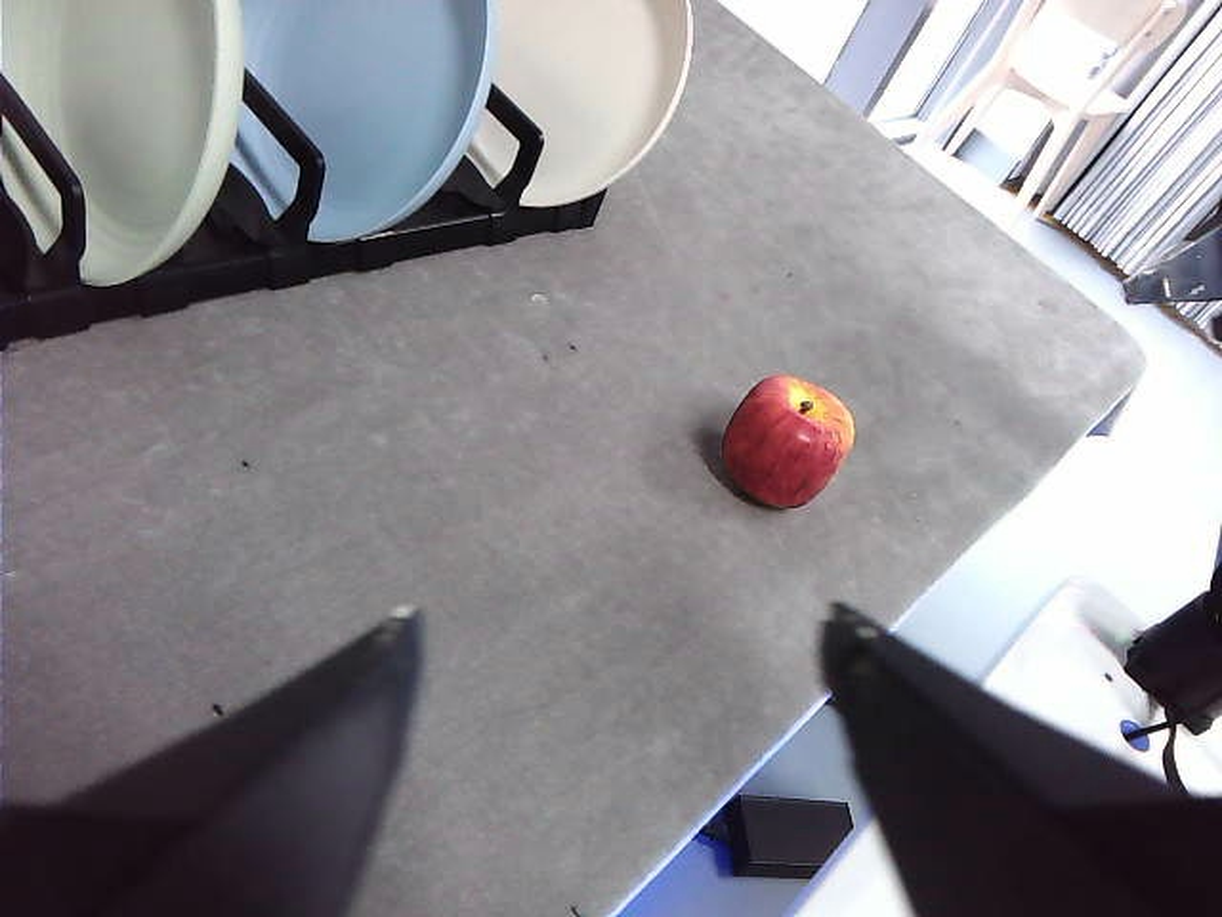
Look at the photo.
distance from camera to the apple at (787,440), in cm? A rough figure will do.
47 cm.
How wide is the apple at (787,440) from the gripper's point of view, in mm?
65 mm.
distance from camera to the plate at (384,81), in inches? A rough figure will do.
20 in.
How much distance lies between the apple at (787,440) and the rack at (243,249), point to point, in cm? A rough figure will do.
31 cm.
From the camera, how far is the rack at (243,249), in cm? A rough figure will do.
47 cm.
